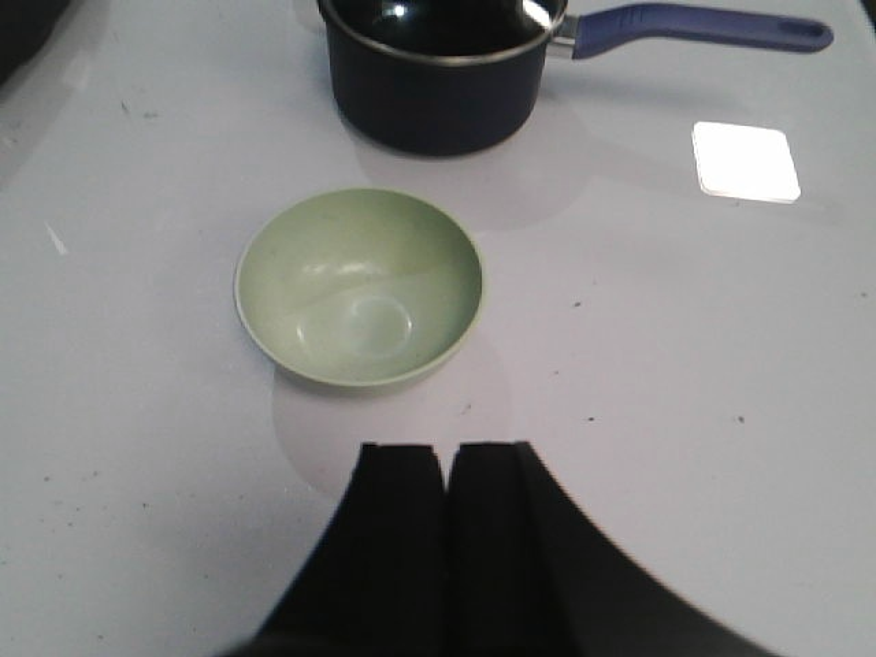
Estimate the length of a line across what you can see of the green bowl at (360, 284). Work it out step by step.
Actual span ≈ 13.4 cm
Edge pixels: (236, 288), (482, 288)
Span in the image = 482 - 236 = 246 px
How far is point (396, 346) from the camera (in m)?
0.410
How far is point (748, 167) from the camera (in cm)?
51.5
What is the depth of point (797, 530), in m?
0.361
